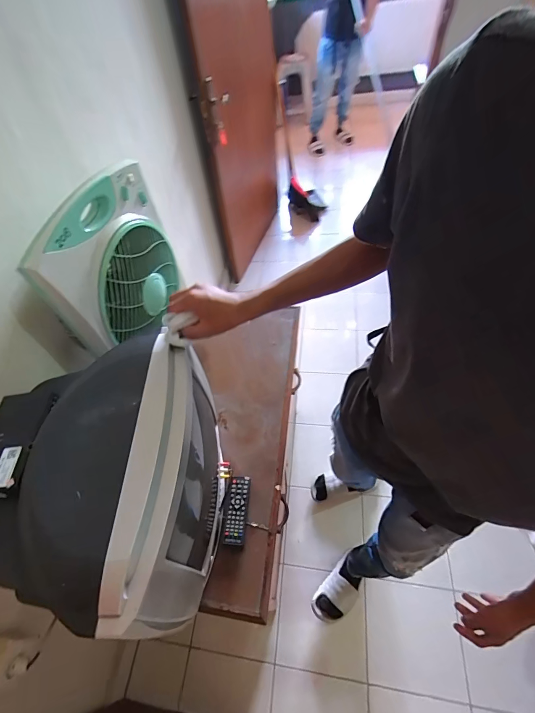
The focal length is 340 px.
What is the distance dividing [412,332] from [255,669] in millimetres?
1326

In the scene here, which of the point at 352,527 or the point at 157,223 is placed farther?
the point at 157,223

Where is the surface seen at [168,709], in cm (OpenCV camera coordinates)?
(-32.2, 114.2, 99.1)

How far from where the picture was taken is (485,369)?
0.320 metres

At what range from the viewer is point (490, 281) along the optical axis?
308mm

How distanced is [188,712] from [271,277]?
2.188 m

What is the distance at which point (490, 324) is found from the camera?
31.7 centimetres

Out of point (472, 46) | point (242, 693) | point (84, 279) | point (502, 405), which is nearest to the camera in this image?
point (472, 46)

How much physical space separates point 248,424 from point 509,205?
68.8cm

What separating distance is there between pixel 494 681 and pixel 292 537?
0.735 m

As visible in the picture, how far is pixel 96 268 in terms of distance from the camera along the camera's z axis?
2.172 ft

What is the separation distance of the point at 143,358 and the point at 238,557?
453mm

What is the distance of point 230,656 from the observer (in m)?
1.082

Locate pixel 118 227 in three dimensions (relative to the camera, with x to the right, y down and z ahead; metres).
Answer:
(-0.314, -0.266, 0.706)

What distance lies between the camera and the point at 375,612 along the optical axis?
114.4cm

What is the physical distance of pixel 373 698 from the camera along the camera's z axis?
1.027m

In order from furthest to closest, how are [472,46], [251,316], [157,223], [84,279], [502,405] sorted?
[157,223] → [84,279] → [251,316] → [502,405] → [472,46]

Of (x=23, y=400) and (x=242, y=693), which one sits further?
(x=242, y=693)

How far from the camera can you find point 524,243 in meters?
0.291

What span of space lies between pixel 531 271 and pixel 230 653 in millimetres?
1396

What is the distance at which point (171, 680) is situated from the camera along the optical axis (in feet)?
3.344

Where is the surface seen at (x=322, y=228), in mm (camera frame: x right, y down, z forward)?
(401, -950, 2634)

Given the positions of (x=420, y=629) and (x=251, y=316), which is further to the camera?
(x=420, y=629)
